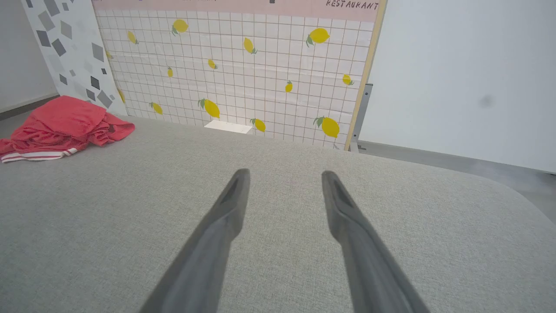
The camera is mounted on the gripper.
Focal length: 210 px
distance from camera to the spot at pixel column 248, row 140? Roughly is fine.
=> around 49 cm
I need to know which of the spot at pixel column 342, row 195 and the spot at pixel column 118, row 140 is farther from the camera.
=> the spot at pixel column 118, row 140
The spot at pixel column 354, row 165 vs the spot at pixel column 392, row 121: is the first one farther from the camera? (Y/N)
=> N
